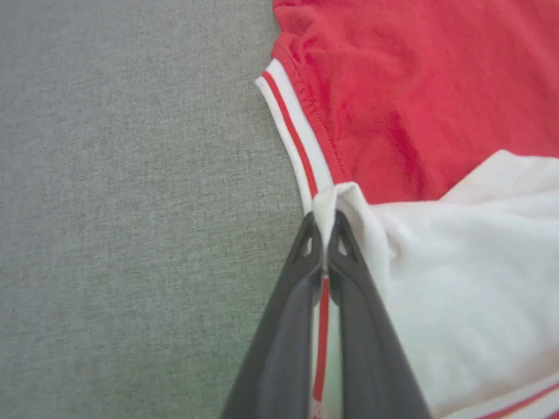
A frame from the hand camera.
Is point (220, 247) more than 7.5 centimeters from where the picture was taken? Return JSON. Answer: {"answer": true}
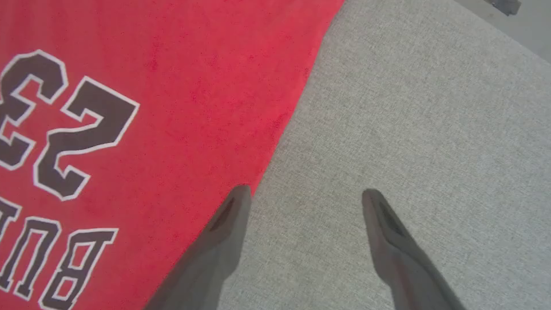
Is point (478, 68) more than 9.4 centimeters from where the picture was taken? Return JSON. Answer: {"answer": true}
